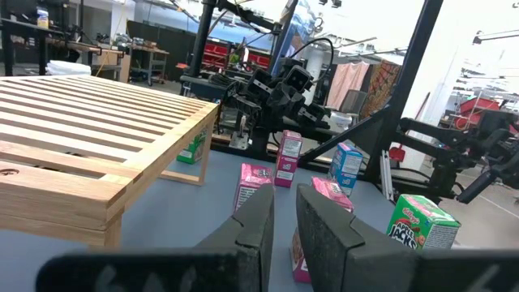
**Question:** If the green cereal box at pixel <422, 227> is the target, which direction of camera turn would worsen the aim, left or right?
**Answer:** left

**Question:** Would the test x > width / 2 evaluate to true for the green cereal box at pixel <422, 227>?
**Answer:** yes

